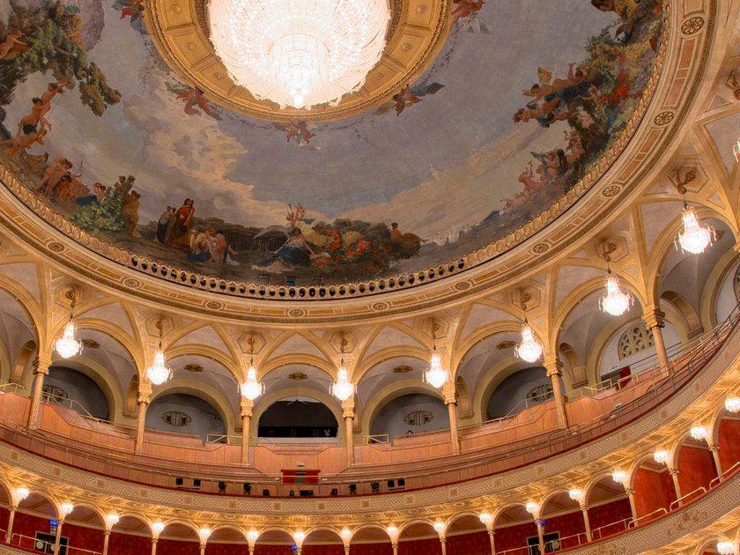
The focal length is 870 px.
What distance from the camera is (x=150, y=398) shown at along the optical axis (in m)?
33.3

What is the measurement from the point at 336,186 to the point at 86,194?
931 centimetres

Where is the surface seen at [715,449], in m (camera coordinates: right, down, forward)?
(9.57, 4.91, 24.69)

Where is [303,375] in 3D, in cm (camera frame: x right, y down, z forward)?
(-293, 430, 3693)

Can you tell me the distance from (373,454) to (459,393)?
4378mm

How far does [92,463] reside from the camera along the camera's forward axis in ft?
98.1

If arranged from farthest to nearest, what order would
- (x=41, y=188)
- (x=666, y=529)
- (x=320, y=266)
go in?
(x=320, y=266)
(x=41, y=188)
(x=666, y=529)

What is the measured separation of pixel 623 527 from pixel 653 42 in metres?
14.3

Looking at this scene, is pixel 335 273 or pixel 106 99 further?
pixel 335 273

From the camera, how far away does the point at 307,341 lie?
35.6m

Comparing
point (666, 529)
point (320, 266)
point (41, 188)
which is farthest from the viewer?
point (320, 266)

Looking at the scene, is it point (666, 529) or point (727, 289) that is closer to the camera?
point (666, 529)

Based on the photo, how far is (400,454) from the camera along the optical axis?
112ft

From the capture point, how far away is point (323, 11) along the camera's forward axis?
88.8 feet

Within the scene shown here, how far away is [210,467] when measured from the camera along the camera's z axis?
3287 centimetres

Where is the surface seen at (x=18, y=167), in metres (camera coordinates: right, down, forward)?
(-11.67, -3.54, 28.49)

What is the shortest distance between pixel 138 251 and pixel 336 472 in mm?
11509

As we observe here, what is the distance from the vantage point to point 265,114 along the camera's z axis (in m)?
31.9

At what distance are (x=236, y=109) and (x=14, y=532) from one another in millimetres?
16653

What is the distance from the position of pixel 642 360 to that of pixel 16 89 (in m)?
23.4

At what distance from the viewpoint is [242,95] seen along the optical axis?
103 feet

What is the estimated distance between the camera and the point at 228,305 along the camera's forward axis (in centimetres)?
3415
